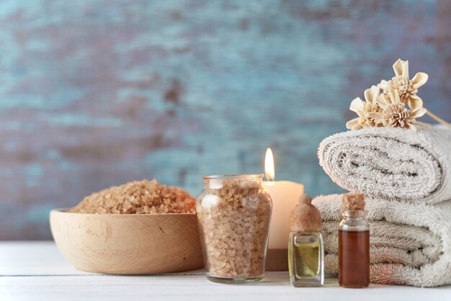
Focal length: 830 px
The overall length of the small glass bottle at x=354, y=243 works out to 3.2 in.
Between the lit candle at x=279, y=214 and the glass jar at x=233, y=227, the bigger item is the lit candle.
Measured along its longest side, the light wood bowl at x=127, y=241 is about 5.4 in.
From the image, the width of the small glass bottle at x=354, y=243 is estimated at 1.0 in.
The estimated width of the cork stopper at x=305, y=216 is 1.1 in.
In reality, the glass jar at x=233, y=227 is 2.4 in wide.
